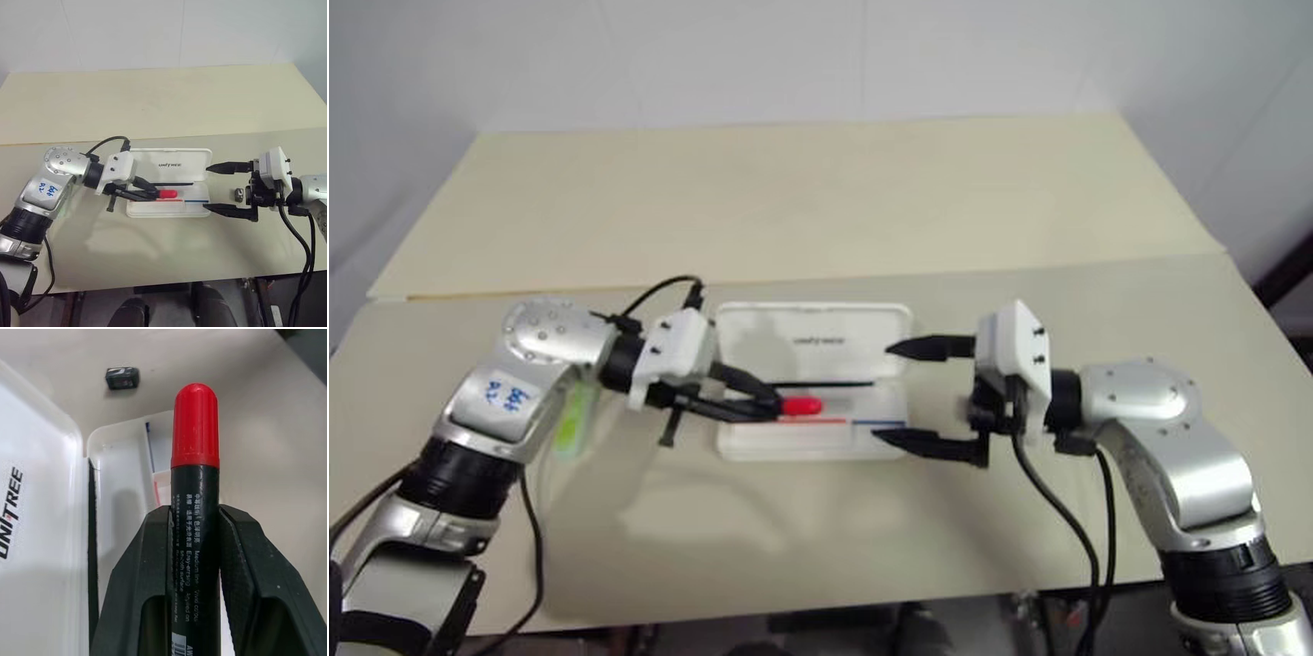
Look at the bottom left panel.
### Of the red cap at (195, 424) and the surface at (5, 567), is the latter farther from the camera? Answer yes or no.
yes

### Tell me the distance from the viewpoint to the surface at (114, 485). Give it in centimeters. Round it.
20

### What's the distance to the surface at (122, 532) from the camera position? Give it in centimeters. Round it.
18

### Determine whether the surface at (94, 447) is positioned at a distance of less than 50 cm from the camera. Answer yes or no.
yes

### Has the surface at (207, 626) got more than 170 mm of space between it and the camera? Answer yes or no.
no

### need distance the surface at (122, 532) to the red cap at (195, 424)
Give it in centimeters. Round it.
10

